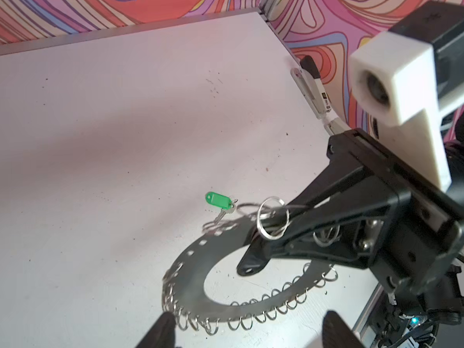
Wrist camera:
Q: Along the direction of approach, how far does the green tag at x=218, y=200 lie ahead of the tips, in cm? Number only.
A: 34.8
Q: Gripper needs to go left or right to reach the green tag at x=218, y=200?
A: left
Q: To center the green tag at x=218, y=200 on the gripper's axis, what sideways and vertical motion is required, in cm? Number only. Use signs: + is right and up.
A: [-5.4, -15.9]
